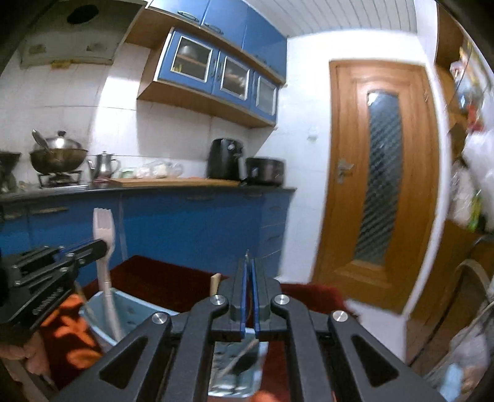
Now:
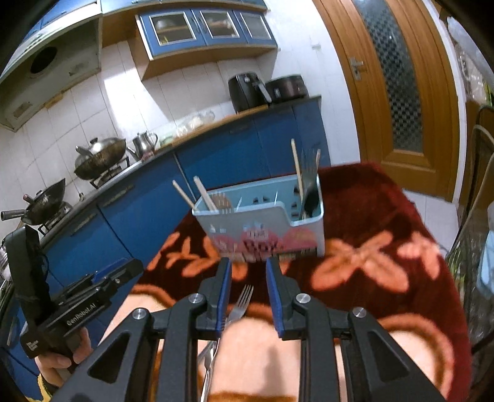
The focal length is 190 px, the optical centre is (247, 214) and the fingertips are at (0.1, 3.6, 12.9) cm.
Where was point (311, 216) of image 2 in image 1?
[239, 383]
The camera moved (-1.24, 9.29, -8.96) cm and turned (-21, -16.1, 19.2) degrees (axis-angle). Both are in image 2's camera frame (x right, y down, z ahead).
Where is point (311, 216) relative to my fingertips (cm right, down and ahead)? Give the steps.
In image 1: (239, 383)
Lens distortion: too large to triangulate
Estimated depth ≈ 27.7 cm
Right of the camera ≈ 9.8 cm
Down from the camera ≈ 0.3 cm
Offset = (right, down, depth) − fingertips = (9.8, 0.3, 27.7) − (0.1, 3.6, 12.9) = (9.7, -3.3, 14.8) cm
Would the fingertips close on that exact spot? no
